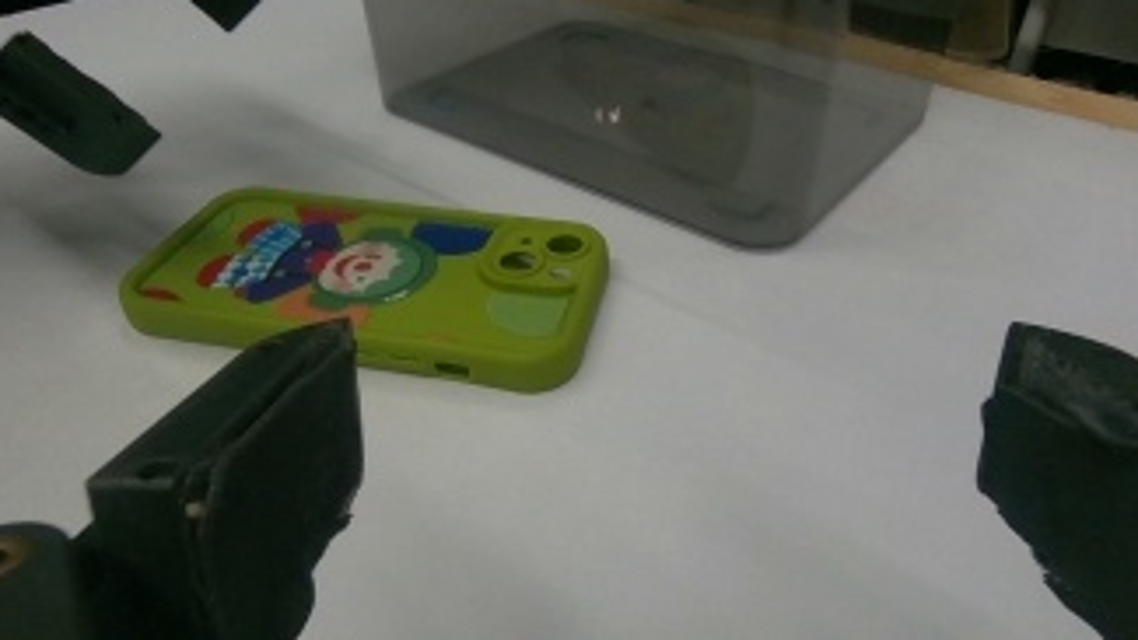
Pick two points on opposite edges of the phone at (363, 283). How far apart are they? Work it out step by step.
Real size ≈ 15.6 cm
Edge pixels: (145, 256), (597, 312)
Apparent size = √((597 − 145)² + (312 − 256)²) = 455 px
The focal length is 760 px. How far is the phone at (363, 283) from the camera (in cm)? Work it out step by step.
Distance from the camera = focal length × real size / apparent size = 760 × 15.6 / 455 = 26.1 cm
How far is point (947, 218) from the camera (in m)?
0.298
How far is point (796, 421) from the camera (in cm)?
21.6
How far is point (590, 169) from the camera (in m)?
0.305
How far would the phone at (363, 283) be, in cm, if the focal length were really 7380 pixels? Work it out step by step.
Distance from the camera = focal length × real size / apparent size = 7380 × 15.6 / 455 = 253.0 cm
